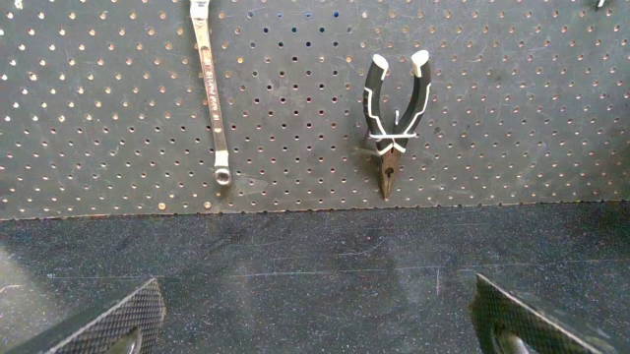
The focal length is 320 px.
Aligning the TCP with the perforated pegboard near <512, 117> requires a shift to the right.
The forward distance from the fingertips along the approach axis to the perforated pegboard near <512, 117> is 274 mm.
